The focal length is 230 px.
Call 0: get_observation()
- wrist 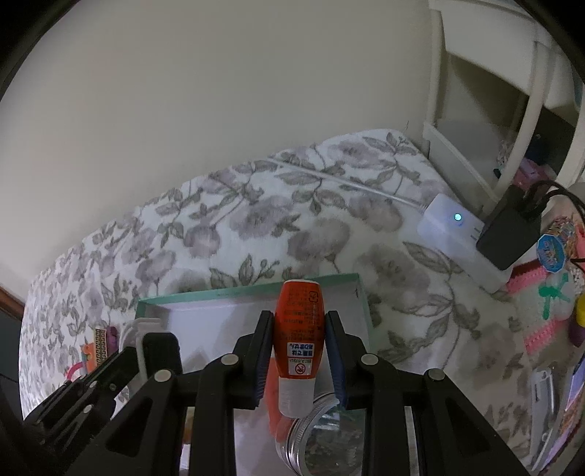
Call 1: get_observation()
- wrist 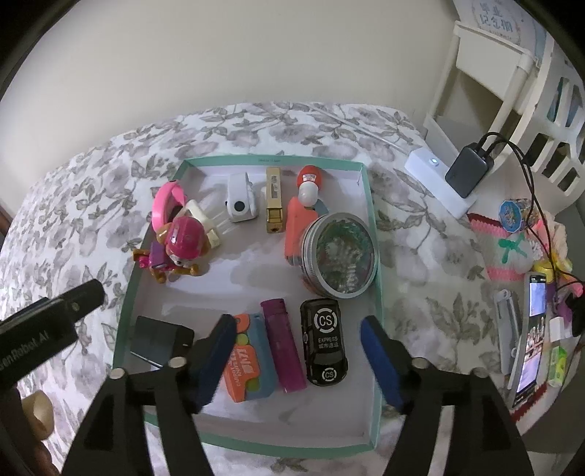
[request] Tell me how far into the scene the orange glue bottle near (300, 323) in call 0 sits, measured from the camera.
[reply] The orange glue bottle near (300, 323) in call 0 sits about 11 centimetres away.
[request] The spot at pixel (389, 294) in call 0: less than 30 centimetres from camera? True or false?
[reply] true
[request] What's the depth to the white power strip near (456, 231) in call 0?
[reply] 18 centimetres or so.
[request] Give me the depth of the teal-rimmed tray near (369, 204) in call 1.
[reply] Somewhere near 23 centimetres.
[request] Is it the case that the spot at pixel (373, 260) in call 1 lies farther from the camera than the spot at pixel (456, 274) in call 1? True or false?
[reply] false
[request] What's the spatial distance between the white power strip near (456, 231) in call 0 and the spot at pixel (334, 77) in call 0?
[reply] The distance is about 27 centimetres.
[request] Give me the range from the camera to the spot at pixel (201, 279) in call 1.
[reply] The spot at pixel (201, 279) in call 1 sits about 21 centimetres away.
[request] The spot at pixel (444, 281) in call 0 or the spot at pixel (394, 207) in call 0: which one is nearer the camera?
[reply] The spot at pixel (444, 281) in call 0 is nearer.
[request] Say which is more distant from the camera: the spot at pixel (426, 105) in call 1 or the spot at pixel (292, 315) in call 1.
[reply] That would be the spot at pixel (426, 105) in call 1.
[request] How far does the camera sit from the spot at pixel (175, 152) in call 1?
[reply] Around 30 centimetres.
